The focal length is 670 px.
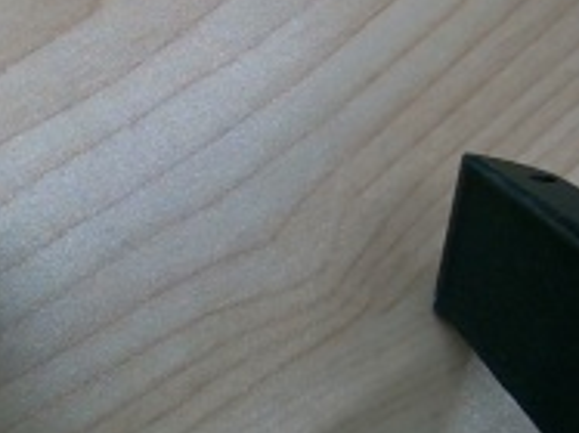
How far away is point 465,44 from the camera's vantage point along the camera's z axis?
14.5cm

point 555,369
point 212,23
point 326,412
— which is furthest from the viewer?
point 212,23

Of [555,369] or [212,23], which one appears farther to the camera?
[212,23]

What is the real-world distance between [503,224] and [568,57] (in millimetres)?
69

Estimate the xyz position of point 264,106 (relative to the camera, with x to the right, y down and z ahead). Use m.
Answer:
(-0.005, -0.021, 0.129)

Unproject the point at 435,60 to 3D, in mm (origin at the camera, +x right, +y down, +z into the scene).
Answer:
(28, -31, 141)

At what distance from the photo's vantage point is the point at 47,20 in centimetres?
12.7

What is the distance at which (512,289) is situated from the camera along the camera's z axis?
9.3cm

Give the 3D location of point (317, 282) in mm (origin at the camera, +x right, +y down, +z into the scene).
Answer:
(4, 11, 116)

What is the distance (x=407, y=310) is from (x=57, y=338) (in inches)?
2.29

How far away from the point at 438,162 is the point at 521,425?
0.047m

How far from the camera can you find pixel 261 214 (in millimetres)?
119

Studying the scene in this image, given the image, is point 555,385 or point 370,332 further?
point 370,332

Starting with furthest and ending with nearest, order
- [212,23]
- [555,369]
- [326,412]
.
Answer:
[212,23], [326,412], [555,369]

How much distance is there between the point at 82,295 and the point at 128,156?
27mm

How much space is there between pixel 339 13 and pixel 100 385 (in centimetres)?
8.8

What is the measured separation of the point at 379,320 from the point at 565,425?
0.035m

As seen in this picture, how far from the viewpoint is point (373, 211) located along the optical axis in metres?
0.124

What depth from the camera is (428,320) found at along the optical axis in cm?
11.8

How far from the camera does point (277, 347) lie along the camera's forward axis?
0.362 feet

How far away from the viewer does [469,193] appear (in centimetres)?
10.0

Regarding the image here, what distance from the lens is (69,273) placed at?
10.7 cm
